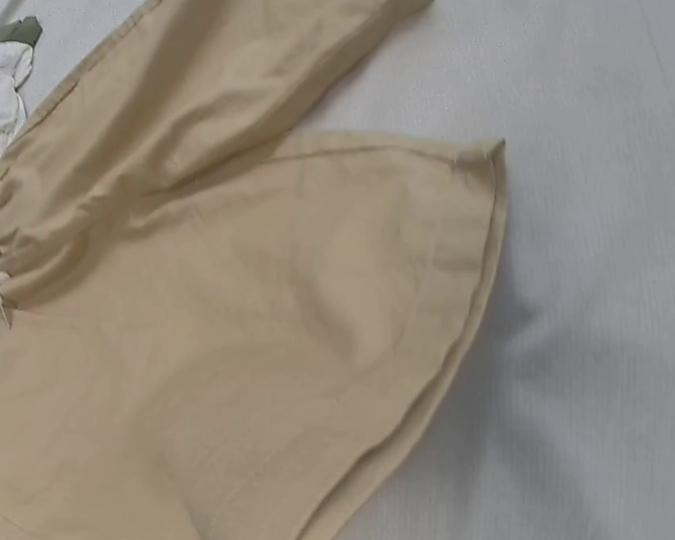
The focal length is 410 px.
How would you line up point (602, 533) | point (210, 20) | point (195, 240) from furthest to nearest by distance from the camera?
1. point (210, 20)
2. point (195, 240)
3. point (602, 533)

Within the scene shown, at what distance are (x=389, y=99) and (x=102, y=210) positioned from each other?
19.9 centimetres

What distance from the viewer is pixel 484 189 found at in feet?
0.625

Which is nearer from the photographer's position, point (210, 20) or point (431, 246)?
point (431, 246)

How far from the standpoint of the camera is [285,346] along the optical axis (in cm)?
19.4

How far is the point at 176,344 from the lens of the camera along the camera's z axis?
0.715 feet

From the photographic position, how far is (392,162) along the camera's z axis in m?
0.215

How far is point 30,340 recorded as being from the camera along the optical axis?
258mm

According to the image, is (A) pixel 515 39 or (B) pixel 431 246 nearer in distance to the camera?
(B) pixel 431 246

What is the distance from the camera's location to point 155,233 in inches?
10.12

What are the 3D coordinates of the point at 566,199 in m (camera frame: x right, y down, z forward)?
(0.107, -0.035, 0.190)

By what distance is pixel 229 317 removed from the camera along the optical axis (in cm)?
21.5

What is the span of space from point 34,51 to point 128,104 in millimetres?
349

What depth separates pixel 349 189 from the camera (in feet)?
0.716

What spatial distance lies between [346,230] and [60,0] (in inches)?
22.66

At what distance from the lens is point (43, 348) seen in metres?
0.250

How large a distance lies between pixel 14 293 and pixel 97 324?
0.110 metres

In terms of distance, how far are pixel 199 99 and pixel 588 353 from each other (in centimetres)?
26.5

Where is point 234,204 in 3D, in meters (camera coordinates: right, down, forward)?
(-0.060, -0.040, 0.244)

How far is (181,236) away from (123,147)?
0.097 meters

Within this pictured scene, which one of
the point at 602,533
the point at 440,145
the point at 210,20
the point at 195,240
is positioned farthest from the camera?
the point at 210,20

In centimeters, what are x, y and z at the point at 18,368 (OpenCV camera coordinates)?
(-23.4, 6.4, 24.2)

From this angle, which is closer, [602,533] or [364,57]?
[602,533]
